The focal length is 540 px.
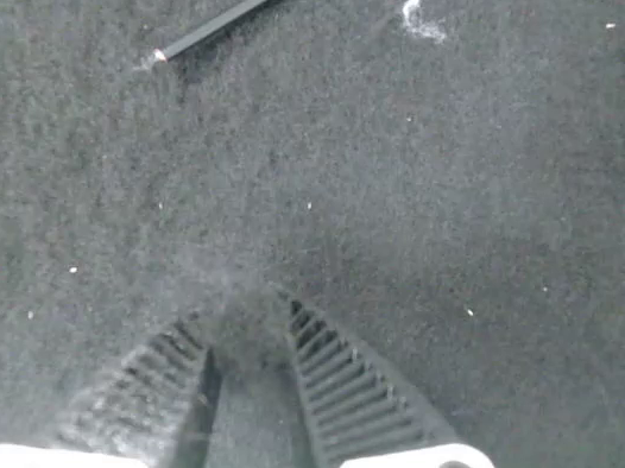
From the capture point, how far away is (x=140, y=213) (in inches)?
5.11

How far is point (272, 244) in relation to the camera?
0.430ft

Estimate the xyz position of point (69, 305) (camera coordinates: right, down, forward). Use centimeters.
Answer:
(-5.9, 1.7, 12.9)

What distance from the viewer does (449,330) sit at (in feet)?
0.437

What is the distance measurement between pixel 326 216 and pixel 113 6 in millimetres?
76

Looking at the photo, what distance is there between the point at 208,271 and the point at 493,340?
71 millimetres

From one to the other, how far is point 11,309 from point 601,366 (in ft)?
0.470

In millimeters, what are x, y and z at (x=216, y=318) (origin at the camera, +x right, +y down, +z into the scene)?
(-23, 21, 130)

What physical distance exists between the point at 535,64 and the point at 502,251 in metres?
0.052

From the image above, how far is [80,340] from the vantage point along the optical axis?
12.9 cm

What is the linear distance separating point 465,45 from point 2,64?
12.0cm

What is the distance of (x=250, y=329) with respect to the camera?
13.2 cm

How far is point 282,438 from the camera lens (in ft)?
0.439

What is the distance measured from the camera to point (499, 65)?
146 millimetres

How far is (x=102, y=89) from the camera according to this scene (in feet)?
0.434

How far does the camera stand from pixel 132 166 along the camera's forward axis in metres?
0.130

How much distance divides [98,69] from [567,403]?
0.463ft

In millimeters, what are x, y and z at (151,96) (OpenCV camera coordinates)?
(-40, -34, 132)
